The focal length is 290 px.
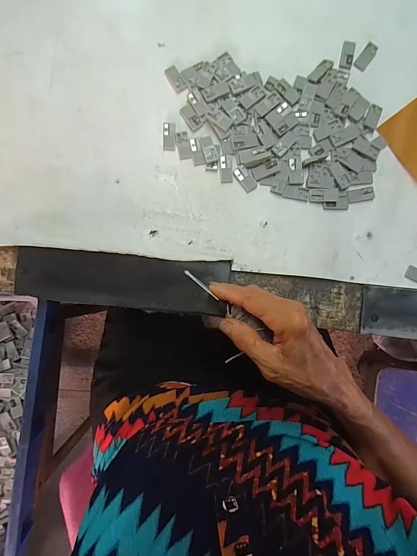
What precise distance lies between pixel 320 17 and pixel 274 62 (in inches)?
2.98

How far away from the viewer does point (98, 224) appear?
0.30m

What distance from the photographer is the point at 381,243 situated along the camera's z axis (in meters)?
0.31

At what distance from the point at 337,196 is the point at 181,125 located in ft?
0.60

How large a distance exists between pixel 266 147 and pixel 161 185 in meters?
0.12

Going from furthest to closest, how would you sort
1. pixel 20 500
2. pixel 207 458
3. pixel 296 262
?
1. pixel 20 500
2. pixel 296 262
3. pixel 207 458

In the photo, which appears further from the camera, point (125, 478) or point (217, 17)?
point (217, 17)

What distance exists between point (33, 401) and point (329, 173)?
473 millimetres

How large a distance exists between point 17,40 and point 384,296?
1.557 ft

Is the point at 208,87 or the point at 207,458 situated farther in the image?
the point at 208,87

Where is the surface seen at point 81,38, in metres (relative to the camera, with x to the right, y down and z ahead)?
(-0.138, -0.260, 0.318)

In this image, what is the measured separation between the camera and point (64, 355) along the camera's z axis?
3.139ft

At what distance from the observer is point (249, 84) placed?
314 millimetres

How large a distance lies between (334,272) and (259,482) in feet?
0.68

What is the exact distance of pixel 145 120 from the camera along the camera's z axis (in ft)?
1.04

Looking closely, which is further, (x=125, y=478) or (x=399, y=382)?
(x=399, y=382)

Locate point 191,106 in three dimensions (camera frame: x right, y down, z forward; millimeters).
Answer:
(-18, -183, 312)

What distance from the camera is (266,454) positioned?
0.829 ft

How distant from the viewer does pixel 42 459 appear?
483mm

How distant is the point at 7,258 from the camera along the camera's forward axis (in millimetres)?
305

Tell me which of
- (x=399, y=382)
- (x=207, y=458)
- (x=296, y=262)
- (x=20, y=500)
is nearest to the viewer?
(x=207, y=458)

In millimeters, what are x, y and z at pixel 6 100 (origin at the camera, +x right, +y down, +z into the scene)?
(-214, -189, 310)

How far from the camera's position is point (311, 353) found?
0.22 m
